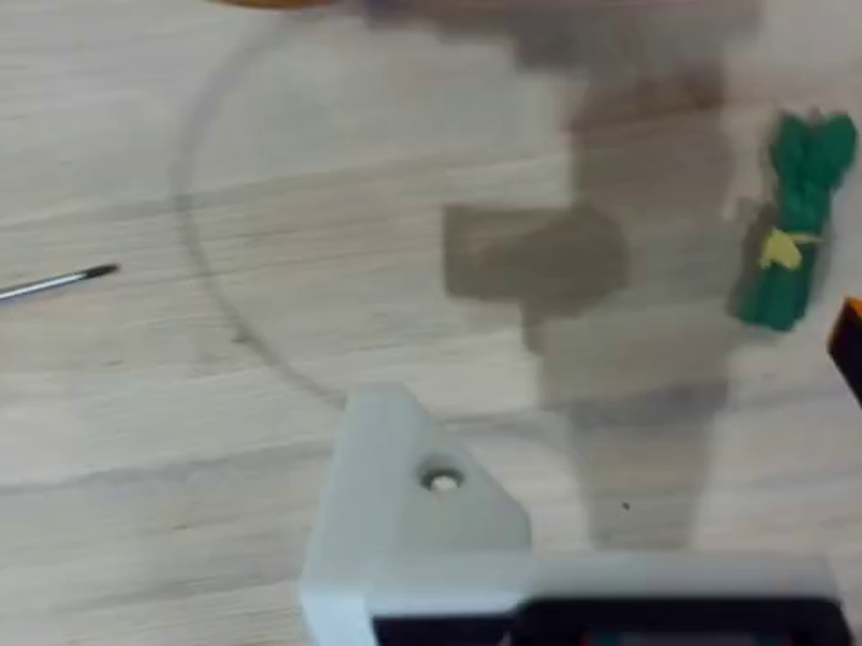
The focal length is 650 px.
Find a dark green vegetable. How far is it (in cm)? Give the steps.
Position in the image: (792, 225)
Edges: (768, 327), (821, 114)
Size in pixels = √((821 - 768)² + (327 - 114)²) = 219 px
Actual size ≈ 10.3 cm
Distance = focal length × actual size / size in pixels = 650 × 10.3 / 219 = 30.6 cm
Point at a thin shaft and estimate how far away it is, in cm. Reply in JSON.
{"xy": [38, 288], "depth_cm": 33.2}
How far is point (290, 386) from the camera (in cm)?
34.2
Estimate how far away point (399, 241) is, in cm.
32.4
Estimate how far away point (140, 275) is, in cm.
33.0
